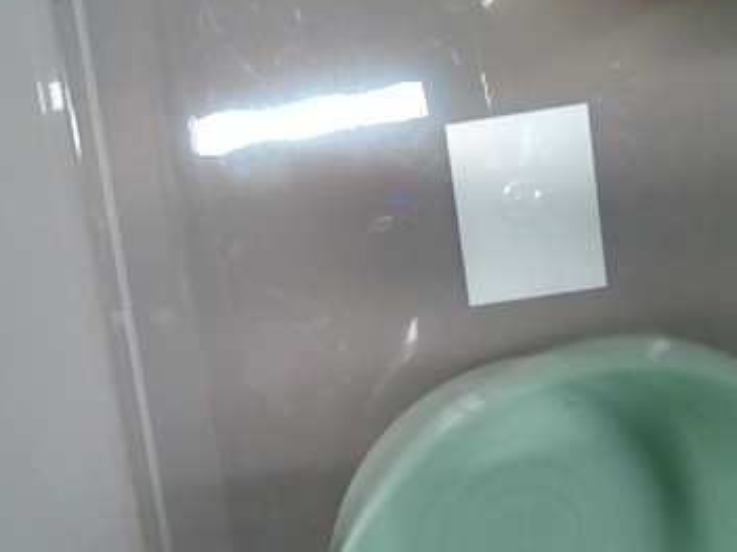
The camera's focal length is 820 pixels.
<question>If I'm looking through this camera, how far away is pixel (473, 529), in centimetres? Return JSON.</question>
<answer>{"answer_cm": 20.6}</answer>
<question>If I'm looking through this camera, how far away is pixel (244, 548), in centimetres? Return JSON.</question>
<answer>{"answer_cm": 21.9}</answer>
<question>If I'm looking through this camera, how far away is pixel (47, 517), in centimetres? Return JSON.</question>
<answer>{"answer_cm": 21.5}</answer>
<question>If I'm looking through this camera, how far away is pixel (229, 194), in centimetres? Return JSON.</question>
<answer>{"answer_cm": 20.9}</answer>
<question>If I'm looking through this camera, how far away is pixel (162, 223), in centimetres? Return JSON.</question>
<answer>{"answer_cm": 21.0}</answer>
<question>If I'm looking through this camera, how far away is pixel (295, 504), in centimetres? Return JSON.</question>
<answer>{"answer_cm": 21.7}</answer>
